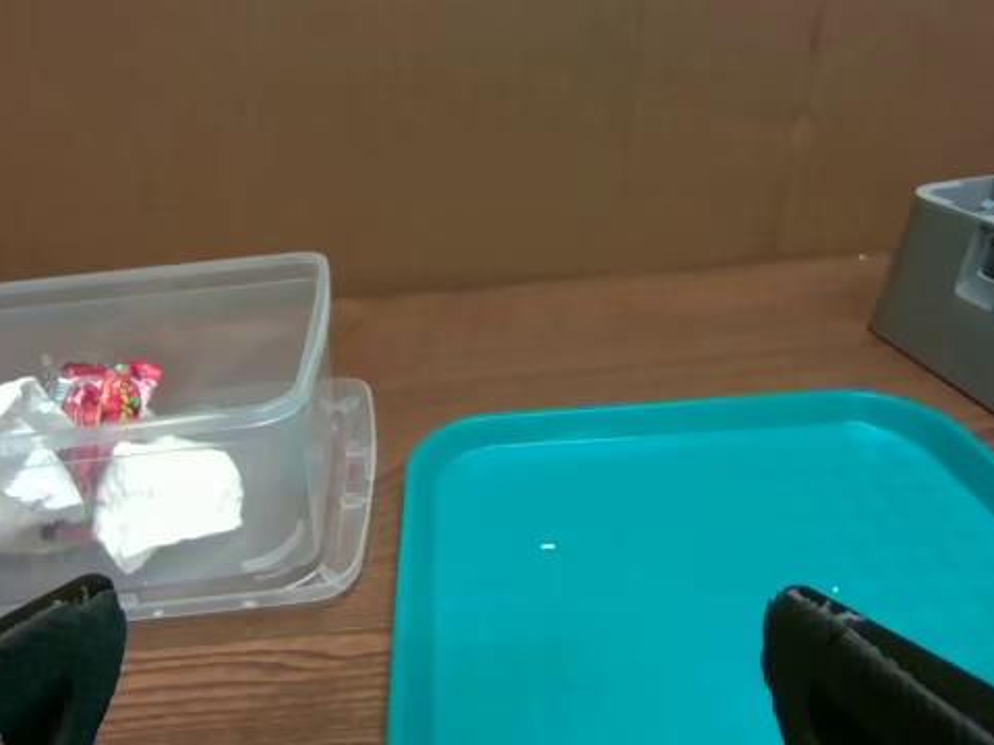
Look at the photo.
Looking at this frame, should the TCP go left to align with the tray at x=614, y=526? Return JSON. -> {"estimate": false}
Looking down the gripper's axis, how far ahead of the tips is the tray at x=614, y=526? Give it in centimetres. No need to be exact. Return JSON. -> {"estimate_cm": 20}
